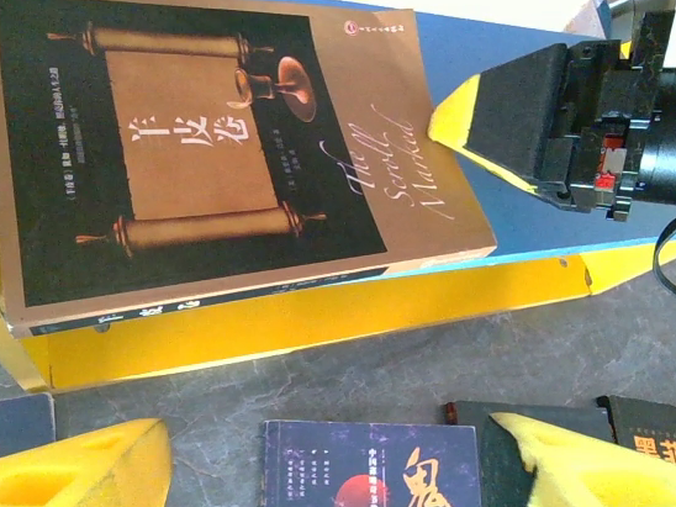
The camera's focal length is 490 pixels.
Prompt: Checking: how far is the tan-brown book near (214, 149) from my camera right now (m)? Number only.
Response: 0.20

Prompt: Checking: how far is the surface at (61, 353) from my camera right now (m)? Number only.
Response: 0.29

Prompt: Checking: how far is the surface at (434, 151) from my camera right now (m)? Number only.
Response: 0.25

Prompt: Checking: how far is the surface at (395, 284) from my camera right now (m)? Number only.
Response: 0.41

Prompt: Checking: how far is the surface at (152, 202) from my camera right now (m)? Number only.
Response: 0.18

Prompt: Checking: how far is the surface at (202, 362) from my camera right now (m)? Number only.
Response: 0.32

